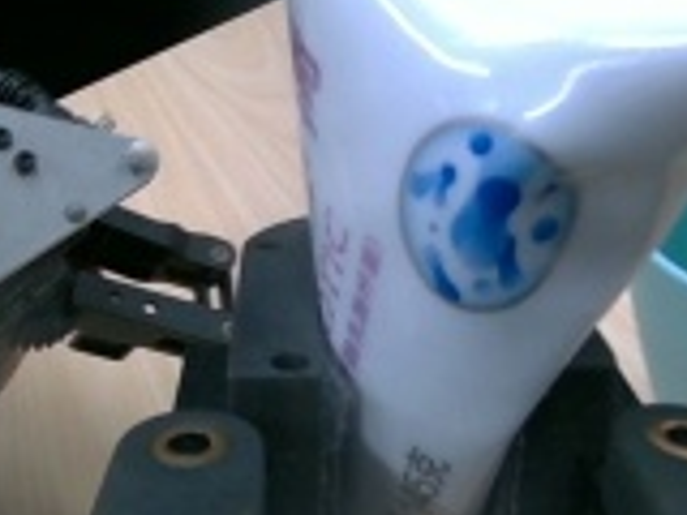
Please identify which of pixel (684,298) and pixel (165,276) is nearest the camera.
pixel (684,298)

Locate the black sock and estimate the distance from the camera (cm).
This photo doesn't show any black sock.

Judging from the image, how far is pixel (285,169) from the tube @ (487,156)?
~38.0cm

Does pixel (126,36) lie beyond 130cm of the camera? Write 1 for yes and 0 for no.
0

